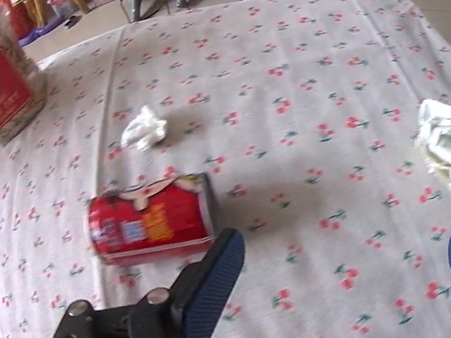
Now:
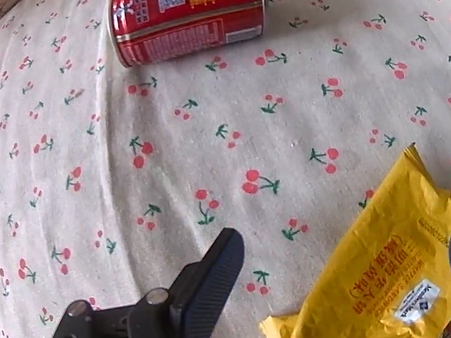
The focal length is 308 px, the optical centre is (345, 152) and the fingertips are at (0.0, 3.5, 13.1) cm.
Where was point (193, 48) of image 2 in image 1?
[164, 259]
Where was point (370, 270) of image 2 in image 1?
out of view
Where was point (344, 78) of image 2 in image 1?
[295, 290]
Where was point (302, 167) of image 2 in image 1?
out of view
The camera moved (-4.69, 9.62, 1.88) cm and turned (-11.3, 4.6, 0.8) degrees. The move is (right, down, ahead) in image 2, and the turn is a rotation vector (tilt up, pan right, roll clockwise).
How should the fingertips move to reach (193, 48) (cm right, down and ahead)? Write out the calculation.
In image 1: (164, 259)
Lens distortion: too large to triangulate
Depth ≈ 14.7 cm
Right of the camera ≈ -8.3 cm
Down from the camera ≈ -5.7 cm
Offset = (right, down, depth) - fingertips = (-8.3, -5.7, 14.7) - (0.0, 3.5, 13.1) = (-8.3, -9.2, 1.6) cm
Between the fingers? no
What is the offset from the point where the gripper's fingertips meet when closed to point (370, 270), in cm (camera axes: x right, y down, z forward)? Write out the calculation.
In image 1: out of view, so can't triangulate
Depth ≈ 12.5 cm
Right of the camera ≈ 1.1 cm
Down from the camera ≈ 5.1 cm
Offset = (right, down, depth) - fingertips = (1.1, 5.1, 12.5) - (0.0, 3.5, 13.1) = (1.1, 1.6, -0.6) cm
Between the fingers? maybe
